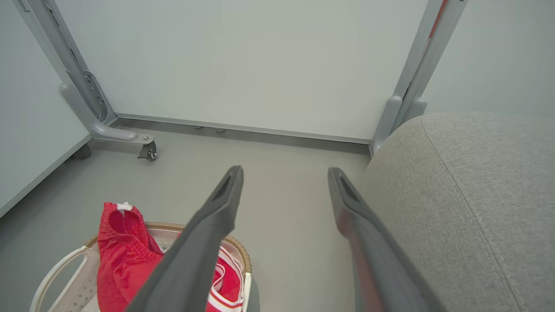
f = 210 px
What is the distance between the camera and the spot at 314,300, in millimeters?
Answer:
430
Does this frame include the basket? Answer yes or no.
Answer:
Yes
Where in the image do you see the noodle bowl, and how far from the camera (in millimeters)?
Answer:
No noodle bowl in view
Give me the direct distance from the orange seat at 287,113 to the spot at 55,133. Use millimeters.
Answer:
Not in frame
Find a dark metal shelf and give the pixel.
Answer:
Dark metal shelf not visible
